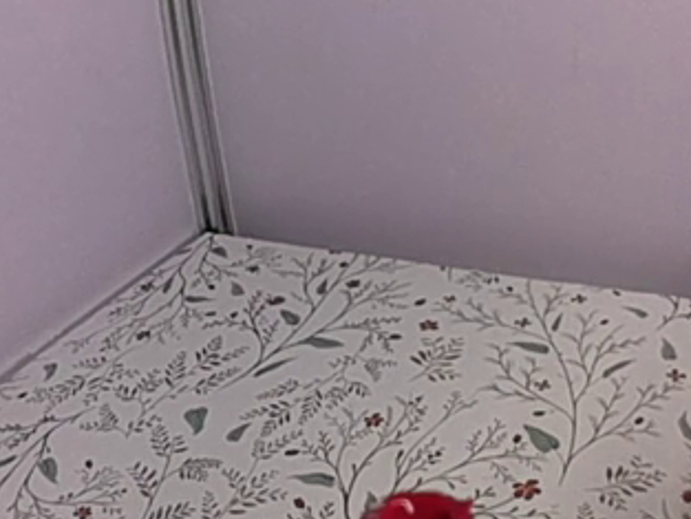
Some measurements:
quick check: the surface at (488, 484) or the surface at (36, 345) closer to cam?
the surface at (488, 484)
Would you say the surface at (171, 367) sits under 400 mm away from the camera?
nope
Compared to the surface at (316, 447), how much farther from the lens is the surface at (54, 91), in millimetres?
156 mm
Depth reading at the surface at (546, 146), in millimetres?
683 mm
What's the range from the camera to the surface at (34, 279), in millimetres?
678 mm
